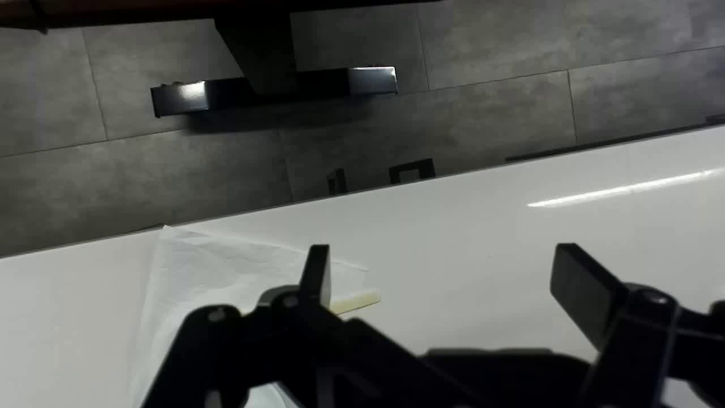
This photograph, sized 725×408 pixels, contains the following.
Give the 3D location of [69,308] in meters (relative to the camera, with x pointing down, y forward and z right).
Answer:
(0.084, 0.344, -0.243)

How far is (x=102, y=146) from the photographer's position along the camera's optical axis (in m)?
1.173

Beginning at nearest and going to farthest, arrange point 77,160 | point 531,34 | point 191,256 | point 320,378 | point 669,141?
point 320,378
point 191,256
point 669,141
point 77,160
point 531,34

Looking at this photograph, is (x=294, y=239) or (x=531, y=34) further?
(x=531, y=34)

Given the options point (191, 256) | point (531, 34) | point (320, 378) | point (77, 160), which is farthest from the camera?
point (531, 34)

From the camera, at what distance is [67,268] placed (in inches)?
13.49

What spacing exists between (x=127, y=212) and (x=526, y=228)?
3.782 feet

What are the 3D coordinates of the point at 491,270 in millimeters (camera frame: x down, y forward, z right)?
(60, 394, 121)

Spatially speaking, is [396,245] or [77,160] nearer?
[396,245]

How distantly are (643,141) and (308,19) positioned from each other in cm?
105.0

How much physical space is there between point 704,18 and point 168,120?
1780mm

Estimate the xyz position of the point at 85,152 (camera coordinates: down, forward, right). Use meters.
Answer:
(-0.154, 1.168, -0.785)

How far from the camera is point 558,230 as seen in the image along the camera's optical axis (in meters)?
0.402

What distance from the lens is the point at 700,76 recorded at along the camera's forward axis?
56.05 inches

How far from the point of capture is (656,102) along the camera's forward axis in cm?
140.6

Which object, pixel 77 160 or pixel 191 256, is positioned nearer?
pixel 191 256

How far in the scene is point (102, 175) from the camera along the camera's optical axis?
1178mm

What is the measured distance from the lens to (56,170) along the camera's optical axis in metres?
1.160

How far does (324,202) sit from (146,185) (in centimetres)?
101.0

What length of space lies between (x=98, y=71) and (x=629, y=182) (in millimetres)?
1301

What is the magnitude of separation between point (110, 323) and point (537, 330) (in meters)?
0.383

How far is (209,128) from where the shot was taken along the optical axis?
1210mm

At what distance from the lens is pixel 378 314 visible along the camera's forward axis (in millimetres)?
382
